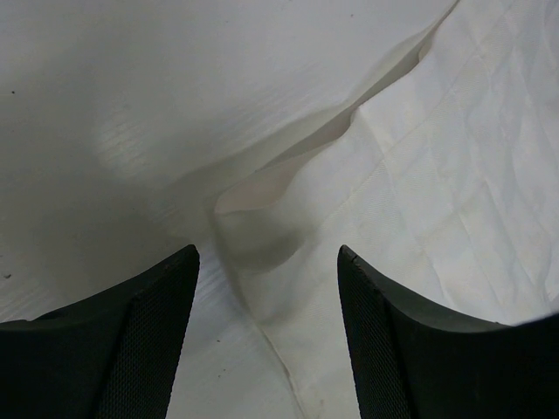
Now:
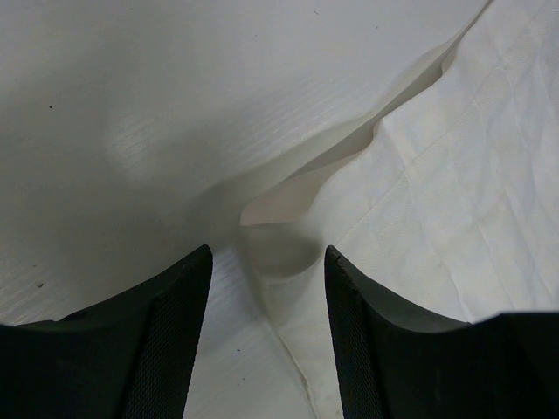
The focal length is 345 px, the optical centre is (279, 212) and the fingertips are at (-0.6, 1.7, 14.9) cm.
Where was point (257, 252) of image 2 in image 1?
[232, 240]
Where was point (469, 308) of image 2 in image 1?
[452, 297]
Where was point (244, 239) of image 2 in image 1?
[219, 226]
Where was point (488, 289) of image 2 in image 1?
[470, 278]
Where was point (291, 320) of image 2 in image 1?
[271, 309]
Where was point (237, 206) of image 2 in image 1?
[211, 194]
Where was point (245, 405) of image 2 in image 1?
[227, 396]
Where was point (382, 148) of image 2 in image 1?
[359, 136]
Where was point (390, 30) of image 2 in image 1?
[366, 19]
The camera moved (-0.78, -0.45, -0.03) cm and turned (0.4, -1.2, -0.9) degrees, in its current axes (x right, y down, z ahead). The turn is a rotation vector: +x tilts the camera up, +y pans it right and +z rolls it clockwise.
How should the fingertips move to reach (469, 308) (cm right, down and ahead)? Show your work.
Match in image 1: (452, 297)
Lens distortion: small
Without the rotation = (452, 297) rotated by (-0.4, 1.2, 0.9) degrees = (460, 303)
Parallax in x = 460 - 469 = -9 px, too small to triangulate
Depth ~ 26.0 cm
Right of the camera ~ 14.5 cm
Down from the camera ~ 7.3 cm
From the fingertips = (right, down, depth) - fingertips = (14.5, 7.3, 26.0) - (-0.6, 1.7, 14.9) = (15.1, 5.6, 11.1) cm
Is that point where the fingertips would close? no
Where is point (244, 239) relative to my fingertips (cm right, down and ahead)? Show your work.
Match in image 1: (219, 226)
Lens distortion: small
Without the rotation = (219, 226) rotated by (-0.4, 1.2, 0.9) degrees = (226, 227)
Parallax in x = 226 - 244 = -18 px
Pixels from centre = 226 - 279 = -53 px
Depth = (focal length * move right - pixels from centre * move ahead) / parallax = (345 * (-0.78) - (-53) * (-0.03)) / (-18) = (-269.1 - 1.59) / (-18) = -270.69 / (-18) = 15.0 cm
Right of the camera = (x - centre x) * depth / focal length = (244 - 279) * 15.0 / 345 = -1.5 cm
Down from the camera = (y - centre y) * depth / focal length = (239 - 212) * 15.0 / 345 = 1.2 cm
From the fingertips = (right, down, depth) - fingertips = (-1.5, 1.2, 15.0) - (-0.6, 1.7, 14.9) = (-0.9, -0.5, 0.1) cm
Is that point where the fingertips would close? yes
